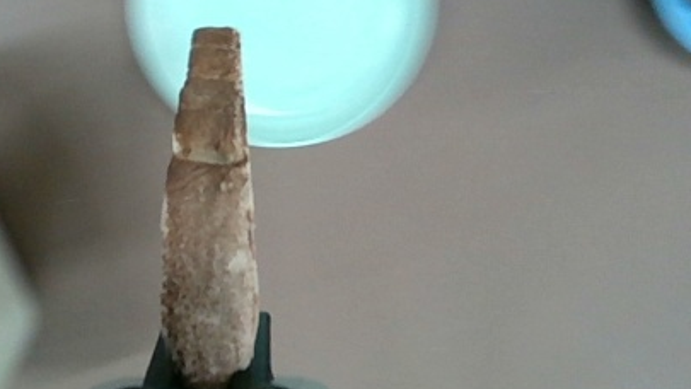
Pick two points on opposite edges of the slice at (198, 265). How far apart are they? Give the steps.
Physical size ≈ 2.0 cm
Endpoints: (162, 265), (256, 265)
Apparent size = 256 − 162 = 94 px
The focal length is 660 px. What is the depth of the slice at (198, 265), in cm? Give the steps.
Depth = focal length × physical size ÷ apparent size = 660 × 2.0 ÷ 94 = 14.0 cm
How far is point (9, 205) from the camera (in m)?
0.51
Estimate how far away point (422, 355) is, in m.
0.57
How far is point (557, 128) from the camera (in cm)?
51.2
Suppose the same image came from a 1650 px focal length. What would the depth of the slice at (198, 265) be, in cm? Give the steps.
Depth = focal length × physical size ÷ apparent size = 1650 × 2.0 ÷ 94 = 35.1 cm
